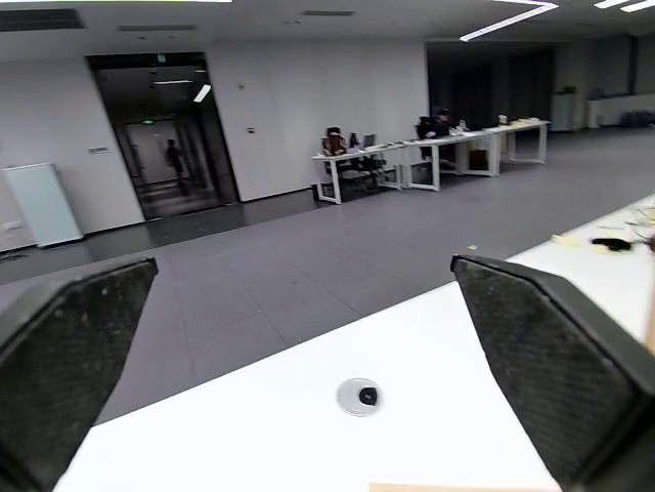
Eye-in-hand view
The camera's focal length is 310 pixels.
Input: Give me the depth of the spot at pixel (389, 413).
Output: 38.1 cm
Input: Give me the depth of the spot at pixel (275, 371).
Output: 47.4 cm
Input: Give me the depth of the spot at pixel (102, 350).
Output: 7.2 cm
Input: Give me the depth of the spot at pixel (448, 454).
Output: 32.3 cm
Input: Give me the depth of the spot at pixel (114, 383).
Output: 7.7 cm
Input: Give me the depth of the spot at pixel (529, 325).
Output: 6.5 cm
